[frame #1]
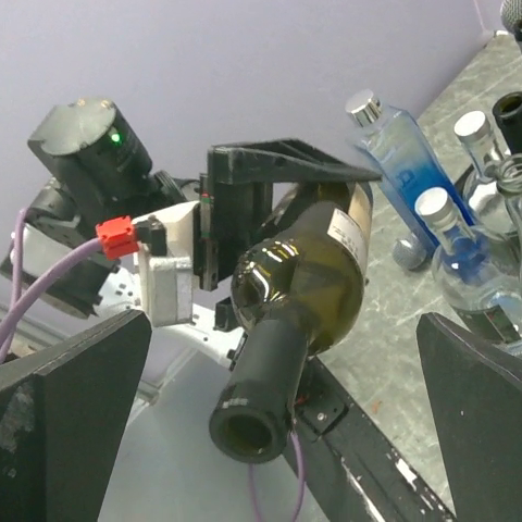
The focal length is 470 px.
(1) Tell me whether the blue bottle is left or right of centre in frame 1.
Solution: Right
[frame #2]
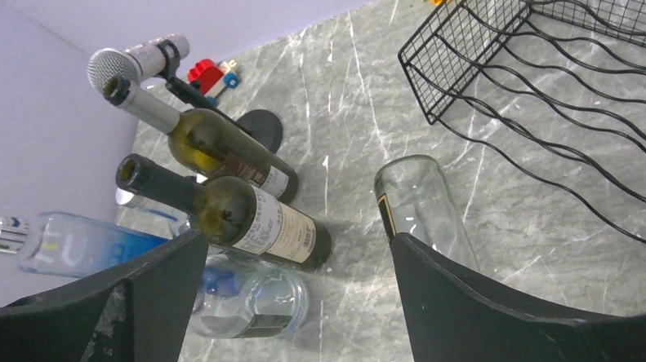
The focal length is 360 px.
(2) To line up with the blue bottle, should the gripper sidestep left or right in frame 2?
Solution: Left
